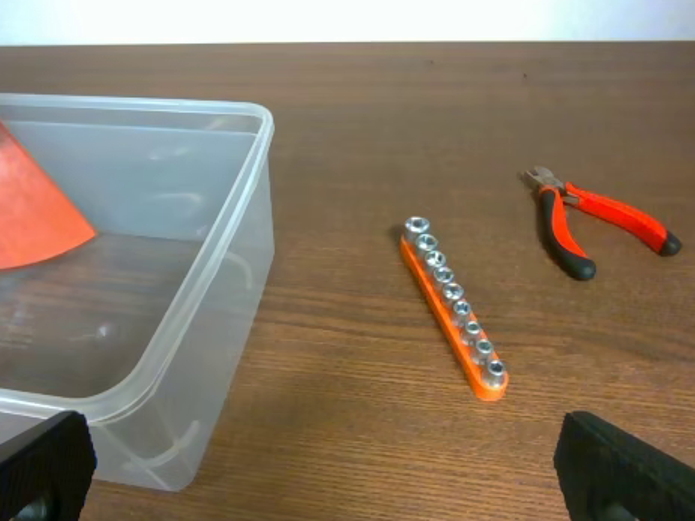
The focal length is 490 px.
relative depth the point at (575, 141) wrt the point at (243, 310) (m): 0.148
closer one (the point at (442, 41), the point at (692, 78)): point at (692, 78)
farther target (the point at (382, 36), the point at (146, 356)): point at (382, 36)
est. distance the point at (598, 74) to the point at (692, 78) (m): 0.083
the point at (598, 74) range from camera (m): 0.497
